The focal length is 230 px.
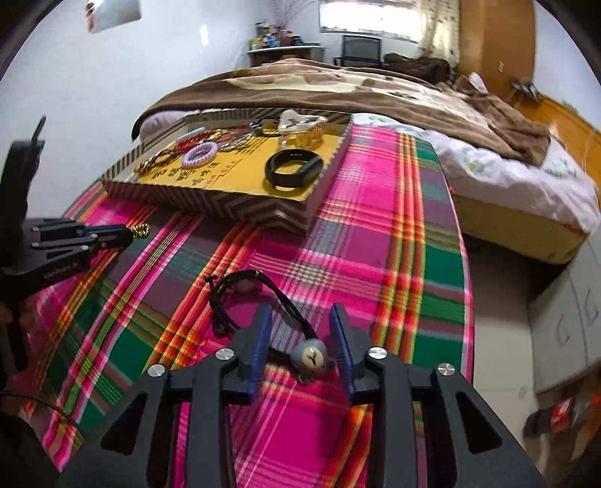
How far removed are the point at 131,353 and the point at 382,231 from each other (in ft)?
0.712

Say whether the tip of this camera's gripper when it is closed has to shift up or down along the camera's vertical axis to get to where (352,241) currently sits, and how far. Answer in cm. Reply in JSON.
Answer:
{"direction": "up", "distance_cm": 4.4}

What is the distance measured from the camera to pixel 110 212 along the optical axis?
0.753ft

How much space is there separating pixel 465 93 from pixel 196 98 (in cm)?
172.2

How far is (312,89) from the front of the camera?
0.723 m

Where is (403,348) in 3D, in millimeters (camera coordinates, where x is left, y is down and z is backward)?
(-64, 58, -121)

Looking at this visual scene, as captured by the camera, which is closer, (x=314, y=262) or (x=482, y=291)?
(x=314, y=262)

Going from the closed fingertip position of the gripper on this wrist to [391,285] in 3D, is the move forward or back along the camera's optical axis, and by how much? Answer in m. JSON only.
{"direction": "forward", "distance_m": 0.021}

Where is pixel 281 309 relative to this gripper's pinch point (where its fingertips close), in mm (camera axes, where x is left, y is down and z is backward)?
(12, 0, -14)

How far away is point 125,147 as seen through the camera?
1069mm

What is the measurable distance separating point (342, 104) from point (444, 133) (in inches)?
12.16

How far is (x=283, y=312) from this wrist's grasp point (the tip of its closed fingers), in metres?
0.017

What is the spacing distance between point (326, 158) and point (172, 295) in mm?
221

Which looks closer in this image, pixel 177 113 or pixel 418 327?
pixel 418 327

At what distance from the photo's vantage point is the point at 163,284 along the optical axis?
0.158m

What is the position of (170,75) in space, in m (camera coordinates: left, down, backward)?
(0.951, -1.307, -1.131)

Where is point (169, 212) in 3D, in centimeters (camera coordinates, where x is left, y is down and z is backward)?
(13.6, -4.2, -21.5)

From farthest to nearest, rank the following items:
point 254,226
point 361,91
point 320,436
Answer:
point 361,91 > point 254,226 > point 320,436

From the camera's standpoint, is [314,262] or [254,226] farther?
[254,226]

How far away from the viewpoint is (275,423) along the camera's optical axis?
9.8 cm

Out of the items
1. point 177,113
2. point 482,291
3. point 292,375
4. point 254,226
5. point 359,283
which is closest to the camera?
point 292,375

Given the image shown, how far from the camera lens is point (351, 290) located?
15.0cm

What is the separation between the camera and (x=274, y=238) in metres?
0.182

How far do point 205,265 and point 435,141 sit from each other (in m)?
0.558

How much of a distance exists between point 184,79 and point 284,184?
1.894 m

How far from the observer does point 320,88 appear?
29.32 inches

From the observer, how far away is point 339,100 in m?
0.617
